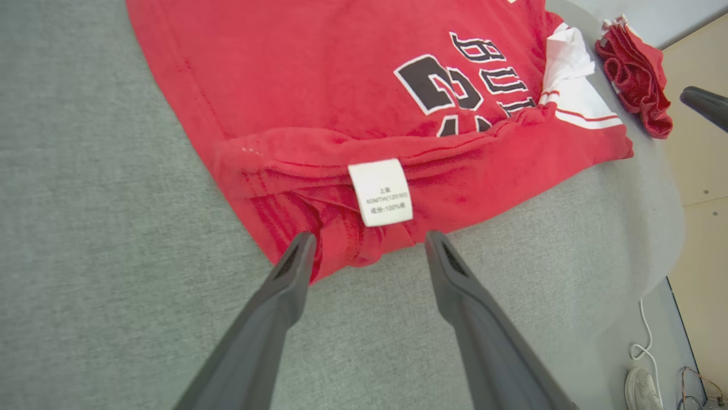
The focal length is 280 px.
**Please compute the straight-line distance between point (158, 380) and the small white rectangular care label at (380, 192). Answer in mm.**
122 millimetres.

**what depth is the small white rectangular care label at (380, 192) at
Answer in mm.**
126 millimetres.

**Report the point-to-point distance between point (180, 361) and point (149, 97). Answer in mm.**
121 millimetres.

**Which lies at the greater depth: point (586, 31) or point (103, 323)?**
Point (586, 31).

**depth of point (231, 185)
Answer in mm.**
127 millimetres.

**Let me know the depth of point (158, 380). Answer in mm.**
111 millimetres.

